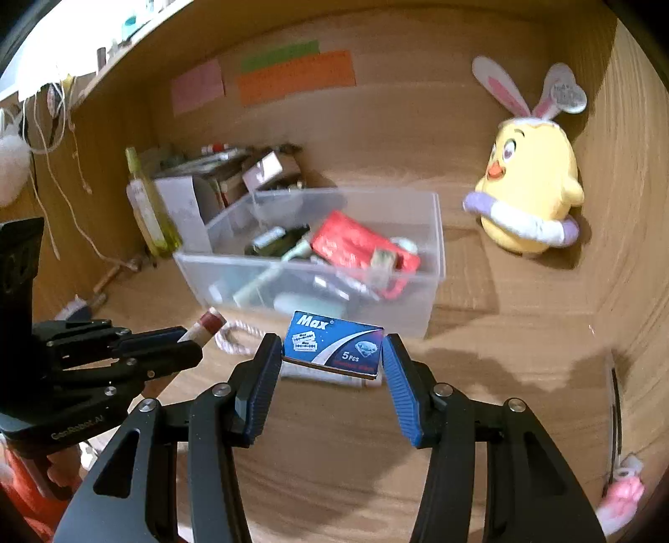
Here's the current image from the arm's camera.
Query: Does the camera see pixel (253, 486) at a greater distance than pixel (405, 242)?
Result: No
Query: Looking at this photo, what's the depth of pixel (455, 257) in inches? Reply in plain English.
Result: Approximately 11.4 inches.
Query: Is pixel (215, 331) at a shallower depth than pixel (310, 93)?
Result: Yes
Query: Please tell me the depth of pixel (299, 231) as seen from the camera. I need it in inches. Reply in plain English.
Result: About 13.1 inches from the camera.
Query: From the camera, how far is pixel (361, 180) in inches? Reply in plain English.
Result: Roughly 16.1 inches from the viewpoint.
